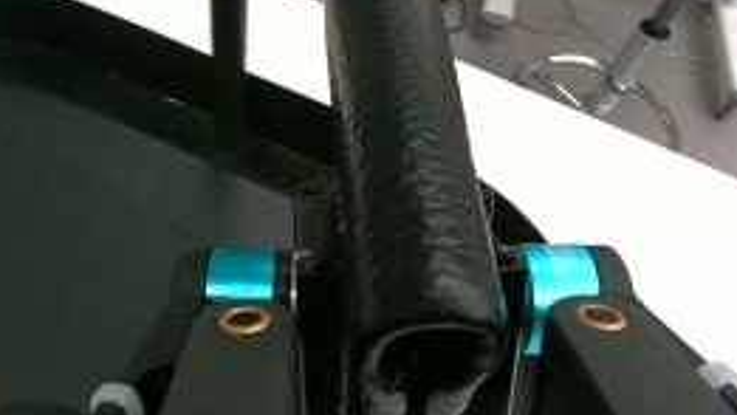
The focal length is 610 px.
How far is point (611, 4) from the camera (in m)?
1.559
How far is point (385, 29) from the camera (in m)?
0.096
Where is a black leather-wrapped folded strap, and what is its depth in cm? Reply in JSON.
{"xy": [405, 134], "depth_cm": 8.5}
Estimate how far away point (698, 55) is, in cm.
150.1
